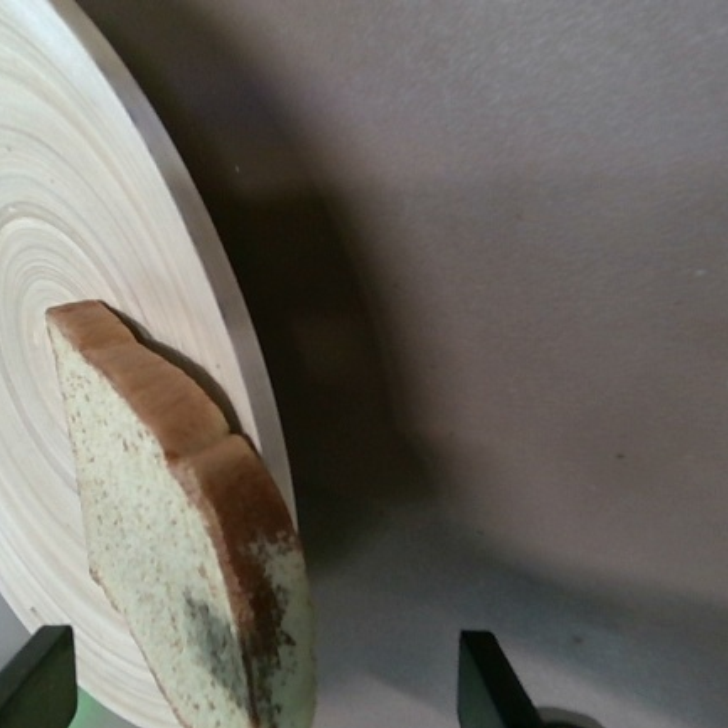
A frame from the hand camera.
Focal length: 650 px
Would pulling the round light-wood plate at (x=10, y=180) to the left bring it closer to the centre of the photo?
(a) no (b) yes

(a)

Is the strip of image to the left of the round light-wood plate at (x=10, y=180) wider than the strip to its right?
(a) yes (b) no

(b)

